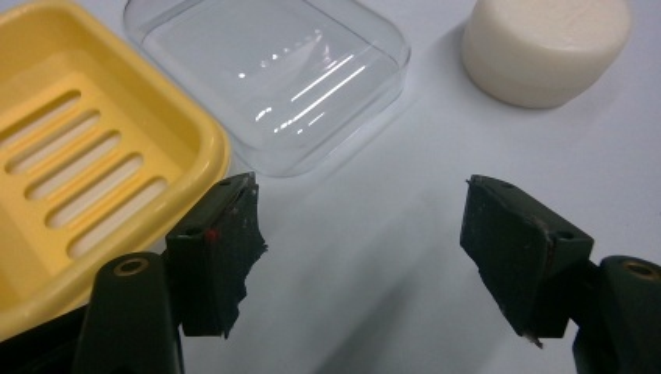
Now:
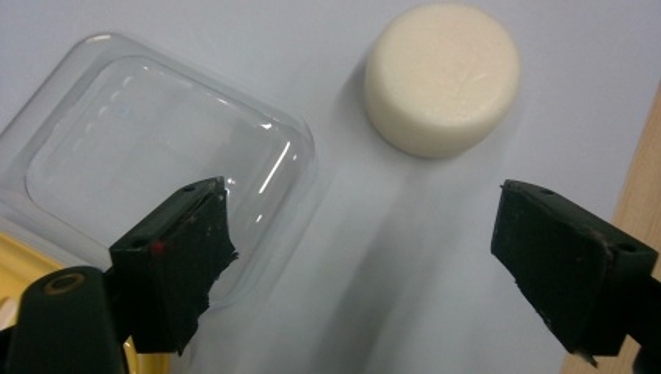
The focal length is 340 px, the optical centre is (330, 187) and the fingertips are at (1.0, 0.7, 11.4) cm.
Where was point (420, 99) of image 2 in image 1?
[528, 22]
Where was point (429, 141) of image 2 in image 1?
[529, 64]
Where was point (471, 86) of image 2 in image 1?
[581, 23]
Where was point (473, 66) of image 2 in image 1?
[585, 10]
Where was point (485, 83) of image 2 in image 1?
[595, 23]
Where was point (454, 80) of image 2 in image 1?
[565, 15]
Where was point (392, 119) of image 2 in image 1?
[495, 38]
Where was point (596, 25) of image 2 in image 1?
out of view
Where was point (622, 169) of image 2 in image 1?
out of view
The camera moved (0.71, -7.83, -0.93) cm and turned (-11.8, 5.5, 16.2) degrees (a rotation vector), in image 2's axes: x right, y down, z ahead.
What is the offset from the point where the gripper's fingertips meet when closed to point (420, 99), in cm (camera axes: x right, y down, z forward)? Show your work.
In image 1: (528, 22)
Lens distortion: small
Corrected for the turn = (528, 22) rotated by (11.8, -5.5, -16.2) degrees = (444, -117)
Shift in y = -117 − 99 = -216 px
Pixels from centre = -117 − 187 = -304 px
Depth = (focal length × move down − pixels from centre × move ahead) ÷ shift = (340 × (-7.83) − (-304) × (-0.93)) ÷ (-216) = (-2662.2 − 282.72) ÷ (-216) = -2944.92 ÷ (-216) = 13.6 cm
Right of the camera = (x − centre x) × depth ÷ focal length = (420 − 330) × 13.6 ÷ 340 = 3.6 cm
Down from the camera = (y − centre y) × depth ÷ focal length = (99 − 187) × 13.6 ÷ 340 = -3.5 cm
Offset = (right, down, depth) − fingertips = (3.6, -3.5, 13.6) − (1.0, 0.7, 11.4) = (2.6, -4.2, 2.2) cm
Between the fingers? no
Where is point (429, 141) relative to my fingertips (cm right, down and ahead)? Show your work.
In image 1: (529, 64)
Lens distortion: small
Corrected for the turn = (529, 64) rotated by (11.8, -5.5, -16.2) degrees = (454, -66)
Shift in y = -66 − 141 = -207 px
Pixels from centre = -66 − 187 = -253 px
Depth = (focal length × move down − pixels from centre × move ahead) ÷ shift = (340 × (-7.83) − (-253) × (-0.93)) ÷ (-207) = (-2662.2 − 235.29) ÷ (-207) = -2897.49 ÷ (-207) = 14.0 cm
Right of the camera = (x − centre x) × depth ÷ focal length = (429 − 330) × 14.0 ÷ 340 = 4.1 cm
Down from the camera = (y − centre y) × depth ÷ focal length = (141 − 187) × 14.0 ÷ 340 = -1.9 cm
Offset = (right, down, depth) − fingertips = (4.1, -1.9, 14.0) − (1.0, 0.7, 11.4) = (3.1, -2.6, 2.6) cm
Between the fingers? no
